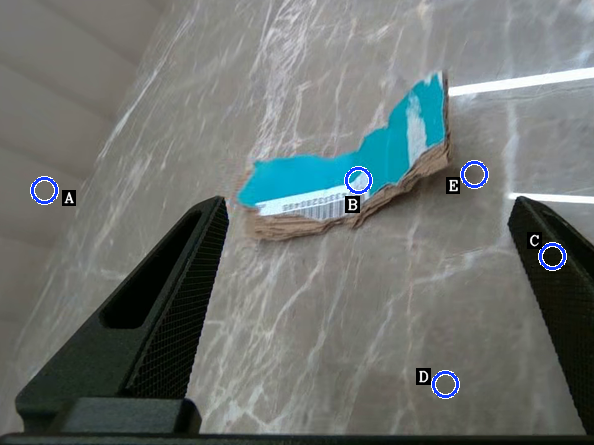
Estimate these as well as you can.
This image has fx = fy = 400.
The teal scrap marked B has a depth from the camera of 18 cm.
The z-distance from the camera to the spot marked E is 15 cm.
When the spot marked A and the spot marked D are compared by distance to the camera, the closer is the spot marked D.
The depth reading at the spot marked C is 9 cm.
